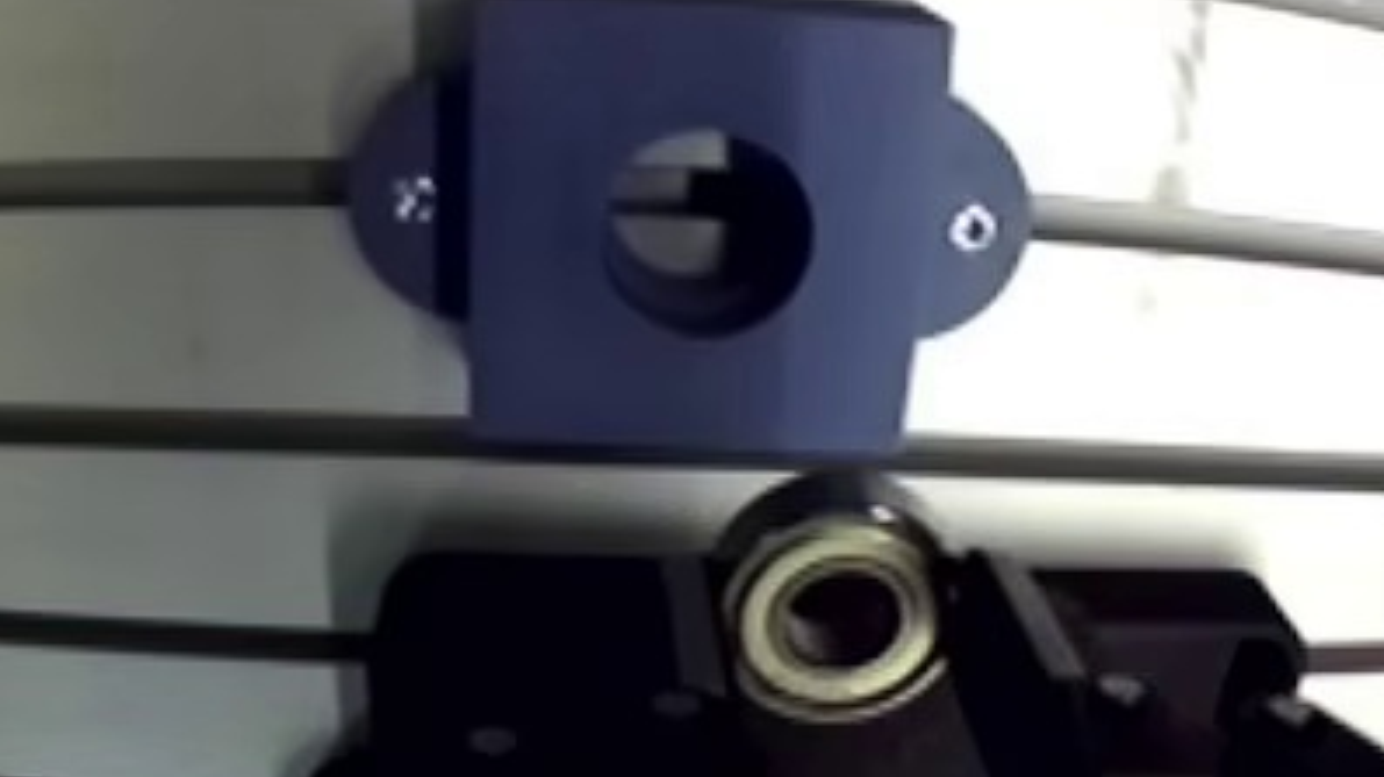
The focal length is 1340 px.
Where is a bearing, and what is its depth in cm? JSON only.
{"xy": [834, 608], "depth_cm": 17.9}
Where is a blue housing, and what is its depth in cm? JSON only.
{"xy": [531, 242], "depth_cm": 21.2}
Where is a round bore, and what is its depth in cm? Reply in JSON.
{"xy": [709, 228], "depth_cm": 23.7}
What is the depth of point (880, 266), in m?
0.21
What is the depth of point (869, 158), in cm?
20.5
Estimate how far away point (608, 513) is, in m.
0.27
